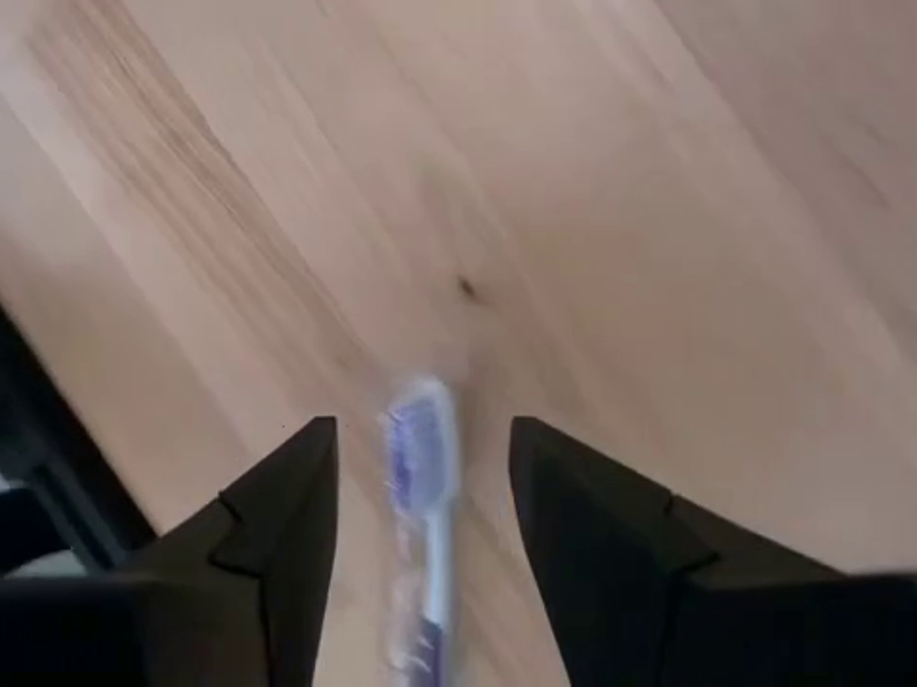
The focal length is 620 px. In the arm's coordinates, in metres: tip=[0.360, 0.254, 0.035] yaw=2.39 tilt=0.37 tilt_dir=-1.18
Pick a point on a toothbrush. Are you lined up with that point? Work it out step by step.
Toothbrush: pixel (421, 428)
Spot straight below the gripper: (478, 381)
Gap right in the image ≈ -0.012 m
Gap up in the image ≈ -0.012 m
Image right, in the arm's axes = (cos(yaw), sin(yaw)) = (cos(2.39), sin(2.39)) = (-0.731, 0.683)
Image up, in the arm's axes = (-sin(yaw), cos(yaw)) = (-0.683, -0.731)
Move = gap right × image right + gap up × image up = -0.012 × (-0.731, 0.683) + (-0.012) × (-0.683, -0.731) = (0.017, 0.001) m
New position = tip + move = (0.360, 0.254) + (0.017, 0.001) = (0.377, 0.255) m
Length of the move = √(0.017² + 0.001²) = 0.017 m
Lined up (within 0.02 m)? 0.017 < 0.02, so yes
